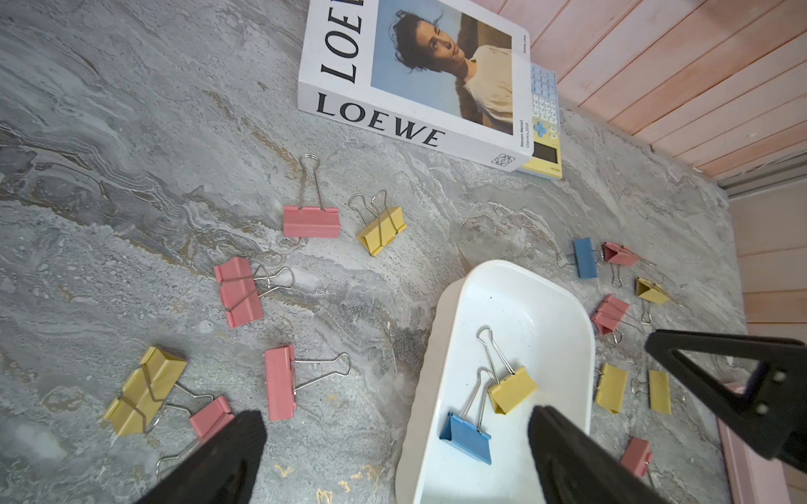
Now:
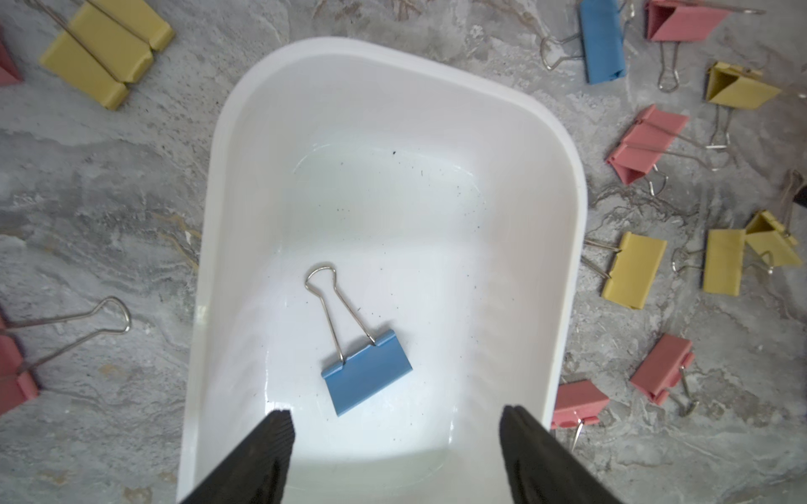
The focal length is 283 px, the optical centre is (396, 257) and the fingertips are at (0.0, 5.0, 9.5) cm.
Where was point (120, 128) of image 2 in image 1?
[371, 264]
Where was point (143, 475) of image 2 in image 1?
[330, 480]
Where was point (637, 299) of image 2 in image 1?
[615, 407]
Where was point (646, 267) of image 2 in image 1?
[618, 386]
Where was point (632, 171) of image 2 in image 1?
[604, 327]
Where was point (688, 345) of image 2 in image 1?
[648, 445]
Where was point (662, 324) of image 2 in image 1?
[631, 430]
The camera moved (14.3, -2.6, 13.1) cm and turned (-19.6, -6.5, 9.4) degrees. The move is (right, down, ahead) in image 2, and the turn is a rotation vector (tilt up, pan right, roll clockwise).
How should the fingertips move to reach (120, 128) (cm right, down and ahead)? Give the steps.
In image 1: (371, 264)
Lens distortion: small
Corrected for the turn = (371, 264) rotated by (19.6, 6.5, -9.4) degrees = (396, 166)
Shift in x = 396 - 120 = 276 px
Pixels from centre = 396 - 396 = 0 px
Depth = (focal length * move right - pixels from centre * move ahead) / shift = (283 * 14.3 - 0 * 13.1) / 276 = (4046.9 - 0) / 276 = 4046.9 / 276 = 14.7 cm
Right of the camera ~ -14.4 cm
Down from the camera ~ -6.3 cm
Offset = (right, down, depth) - fingertips = (-14.4, -6.3, 14.7) - (0.0, 5.0, 9.5) = (-14.4, -11.3, 5.2) cm
Is that point where the fingertips would close? no
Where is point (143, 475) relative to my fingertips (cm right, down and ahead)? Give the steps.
In image 1: (330, 480)
Lens distortion: small
Corrected for the turn = (330, 480) rotated by (19.6, 6.5, -9.4) degrees = (395, 355)
Shift in x = 395 - 143 = 252 px
Pixels from centre = 395 - 396 = -1 px
Depth = (focal length * move right - pixels from centre * move ahead) / shift = (283 * 14.3 - (-1) * 13.1) / 252 = (4046.9 - (-13.1)) / 252 = 4060 / 252 = 16.1 cm
Right of the camera ~ -14.4 cm
Down from the camera ~ 11.7 cm
Offset = (right, down, depth) - fingertips = (-14.4, 11.7, 16.1) - (0.0, 5.0, 9.5) = (-14.4, 6.7, 6.6) cm
Is that point where the fingertips would close? no
